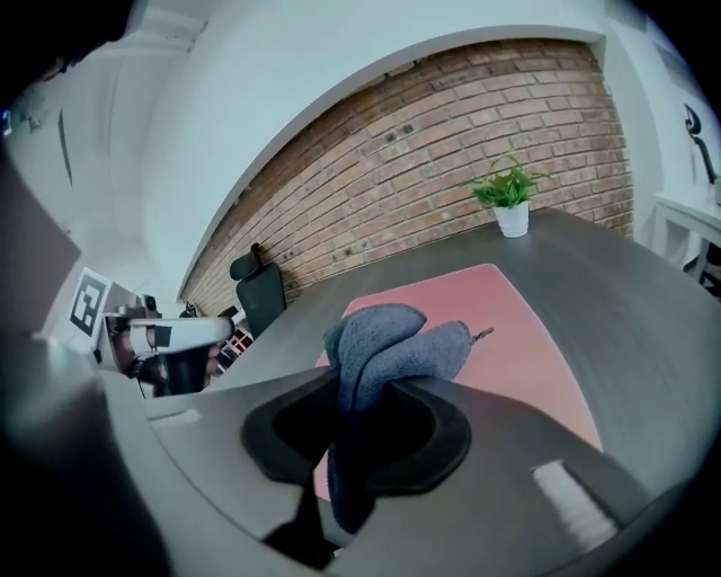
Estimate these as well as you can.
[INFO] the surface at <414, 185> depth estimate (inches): 22.9
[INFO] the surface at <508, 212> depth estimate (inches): 14.1
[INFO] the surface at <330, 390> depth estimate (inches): 3.3
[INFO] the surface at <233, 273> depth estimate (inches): 39.2
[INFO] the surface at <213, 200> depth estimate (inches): 29.6
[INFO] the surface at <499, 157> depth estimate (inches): 16.6
